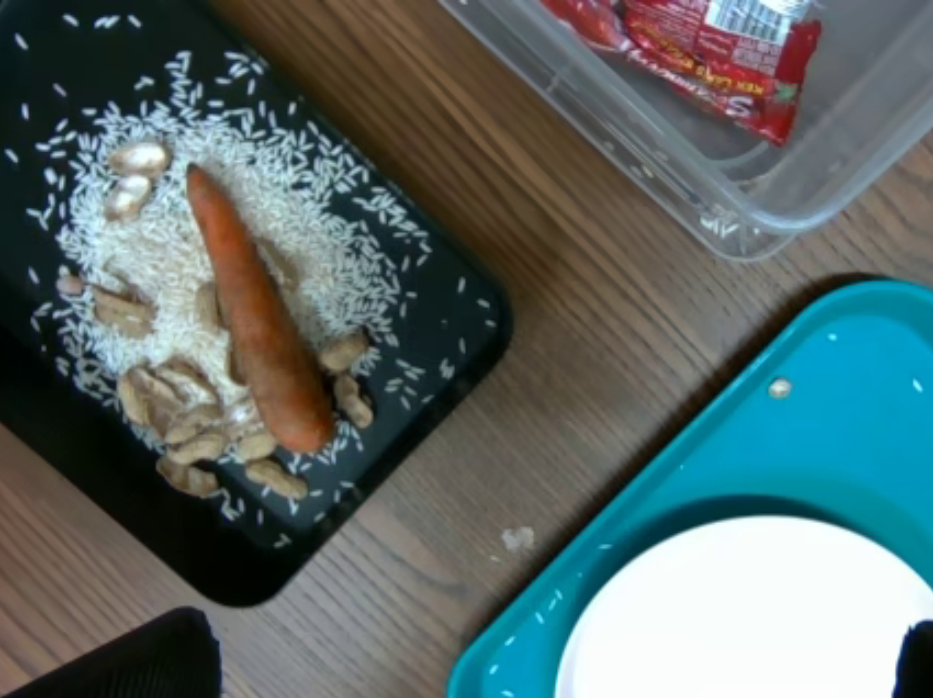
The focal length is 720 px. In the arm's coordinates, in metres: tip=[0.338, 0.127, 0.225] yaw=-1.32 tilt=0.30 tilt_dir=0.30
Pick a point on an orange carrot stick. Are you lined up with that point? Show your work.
Orange carrot stick: pixel (282, 374)
Going straight down, the gripper lands at: (565, 393)
Offset right in the image ≈ -0.119 m
Offset up in the image ≈ 0.010 m
Image right, in the arm's axes = (cos(yaw), sin(yaw)) = (cos(-1.32), sin(-1.32)) = (0.248, -0.969)
Image up, in the arm's axes = (-sin(yaw), cos(yaw)) = (0.969, 0.248)
Move = offset right × image right + offset up × image up = -0.119 × (0.248, -0.969) + 0.010 × (0.969, 0.248) = (-0.020, 0.118) m
Target = tip + move = (0.338, 0.127) + (-0.020, 0.118) = (0.318, 0.245) m
Length of the move = √((-0.020)² + 0.118²) = 0.120 m
Lined up (within 0.02 m)? 0.120 ≥ 0.02, so no
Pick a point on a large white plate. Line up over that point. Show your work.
Large white plate: pixel (729, 657)
Going straight down, the gripper lands at: (565, 393)
Offset right in the image ≈ 0.078 m
Offset up in the image ≈ -0.123 m
Image right, in the arm's axes = (cos(yaw), sin(yaw)) = (cos(-1.32), sin(-1.32)) = (0.248, -0.969)
Image up, in the arm's axes = (-sin(yaw), cos(yaw)) = (0.969, 0.248)
Move = offset right × image right + offset up × image up = 0.078 × (0.248, -0.969) + (-0.123) × (0.969, 0.248) = (-0.100, -0.106) m
Target = tip + move = (0.338, 0.127) + (-0.100, -0.106) = (0.238, 0.021) m
Length of the move = √((-0.100)² + (-0.106)²) = 0.146 m
Lined up to begin with (within 0.02 m)? 0.146 ≥ 0.02, so no
